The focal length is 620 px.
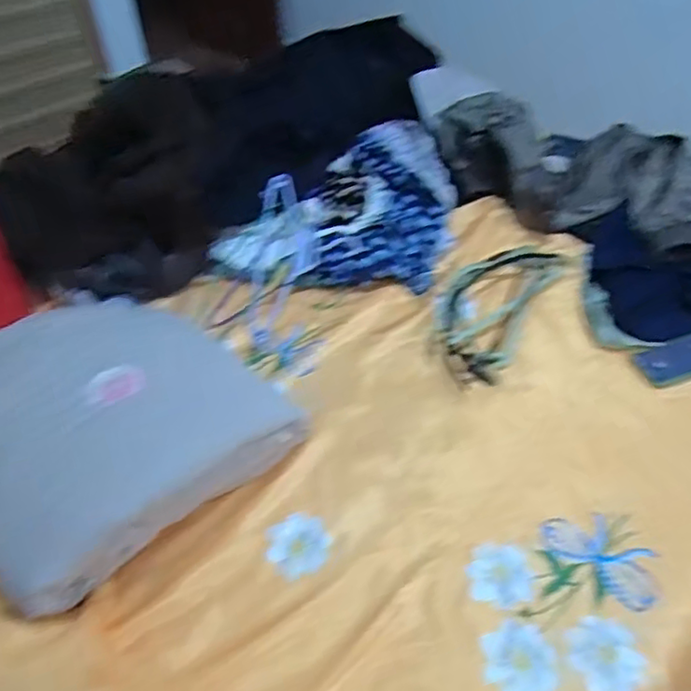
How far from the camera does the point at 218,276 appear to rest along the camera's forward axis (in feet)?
4.158

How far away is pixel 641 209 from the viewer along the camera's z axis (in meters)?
1.213

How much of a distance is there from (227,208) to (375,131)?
1.296ft

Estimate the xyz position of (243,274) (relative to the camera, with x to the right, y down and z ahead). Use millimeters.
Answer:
(-199, -137, 1214)

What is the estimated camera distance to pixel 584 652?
0.717 meters

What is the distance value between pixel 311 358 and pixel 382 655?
1.673 feet

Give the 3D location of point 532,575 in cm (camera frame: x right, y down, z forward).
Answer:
(23.8, 29.2, 79.0)

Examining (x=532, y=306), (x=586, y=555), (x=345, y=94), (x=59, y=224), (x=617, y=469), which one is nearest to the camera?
(x=586, y=555)

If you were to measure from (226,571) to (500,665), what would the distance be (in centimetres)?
35.4

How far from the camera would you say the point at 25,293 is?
1228mm

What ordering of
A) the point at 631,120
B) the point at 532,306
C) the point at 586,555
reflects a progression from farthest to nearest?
the point at 631,120
the point at 532,306
the point at 586,555

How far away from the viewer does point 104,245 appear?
1.239m

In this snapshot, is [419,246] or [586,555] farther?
[419,246]

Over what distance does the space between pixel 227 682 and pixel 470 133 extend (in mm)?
1183

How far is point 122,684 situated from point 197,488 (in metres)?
0.235

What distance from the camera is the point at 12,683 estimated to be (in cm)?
64.8

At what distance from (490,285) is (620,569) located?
0.568 m

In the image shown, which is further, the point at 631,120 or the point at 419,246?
the point at 631,120

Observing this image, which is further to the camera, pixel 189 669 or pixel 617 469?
pixel 617 469

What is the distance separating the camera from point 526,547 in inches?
32.28

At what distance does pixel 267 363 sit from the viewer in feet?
3.537

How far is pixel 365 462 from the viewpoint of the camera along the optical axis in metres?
0.917

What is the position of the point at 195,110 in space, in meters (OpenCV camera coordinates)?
(-0.322, -0.504, 1.338)
